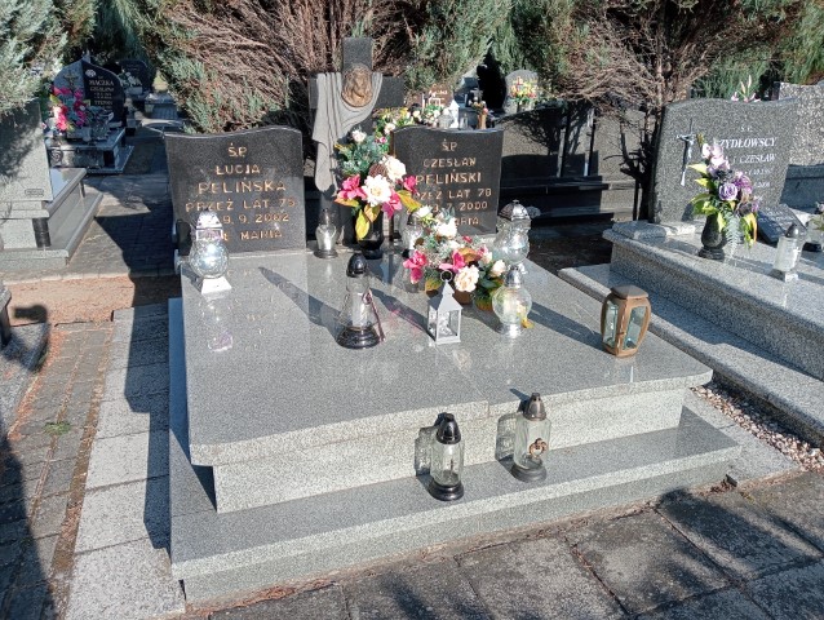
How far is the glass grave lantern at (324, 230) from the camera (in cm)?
349.8
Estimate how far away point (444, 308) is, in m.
2.448
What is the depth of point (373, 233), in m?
3.439
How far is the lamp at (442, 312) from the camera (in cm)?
250.7
